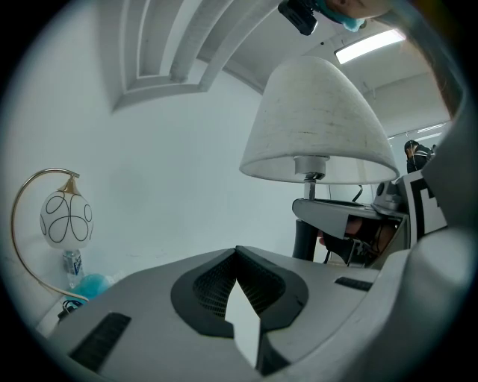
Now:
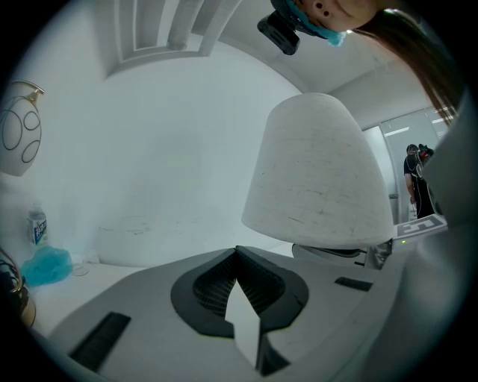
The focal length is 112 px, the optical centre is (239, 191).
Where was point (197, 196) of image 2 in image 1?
[202, 227]
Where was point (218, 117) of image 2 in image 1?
[216, 162]
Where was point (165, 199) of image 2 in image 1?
[180, 231]
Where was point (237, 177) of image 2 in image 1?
[230, 211]
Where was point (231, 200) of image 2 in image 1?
[225, 228]
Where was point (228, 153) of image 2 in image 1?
[223, 193]
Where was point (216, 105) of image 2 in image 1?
[214, 150]
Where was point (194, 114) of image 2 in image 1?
[197, 161]
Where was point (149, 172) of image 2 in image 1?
[166, 212]
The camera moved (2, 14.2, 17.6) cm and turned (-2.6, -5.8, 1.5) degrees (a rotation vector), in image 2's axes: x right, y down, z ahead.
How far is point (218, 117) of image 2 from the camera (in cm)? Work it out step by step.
Match in image 1: (216, 162)
Lens distortion: too large to triangulate
Depth ≈ 44.6 cm
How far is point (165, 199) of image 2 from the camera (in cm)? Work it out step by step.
Match in image 1: (180, 231)
Lens distortion: too large to triangulate
Depth ≈ 32.8 cm
